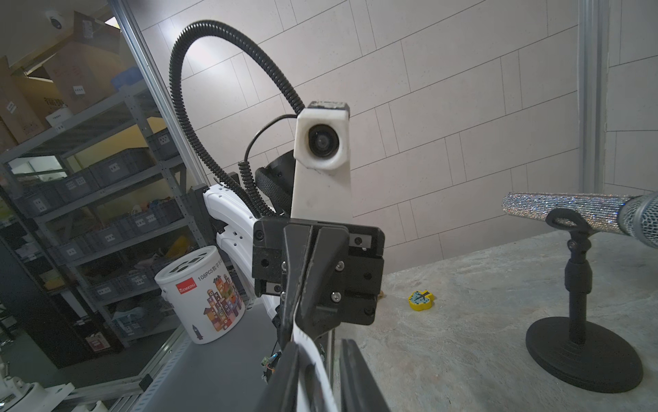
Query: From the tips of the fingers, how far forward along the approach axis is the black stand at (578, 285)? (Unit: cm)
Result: 17.4cm.
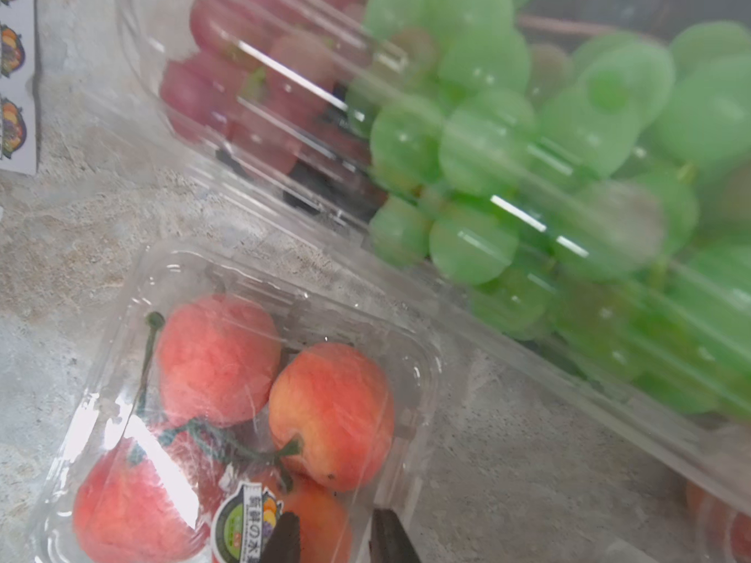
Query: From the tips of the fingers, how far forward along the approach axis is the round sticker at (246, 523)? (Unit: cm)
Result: 1.0cm.
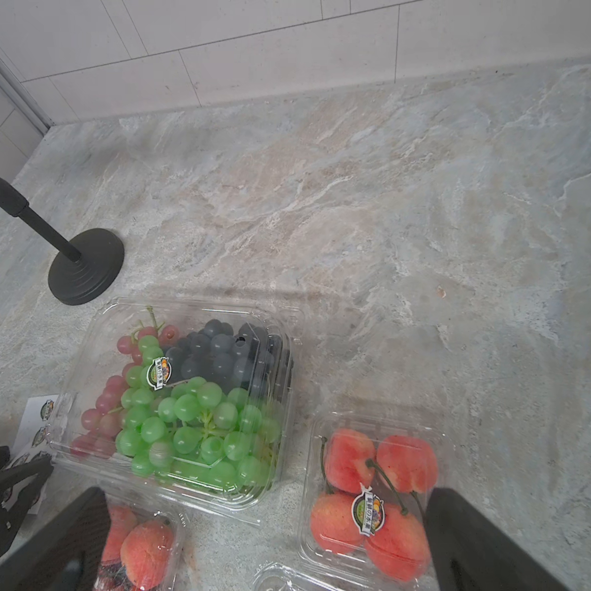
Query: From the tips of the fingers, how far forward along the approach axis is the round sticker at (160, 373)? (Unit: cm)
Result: 15.2cm.
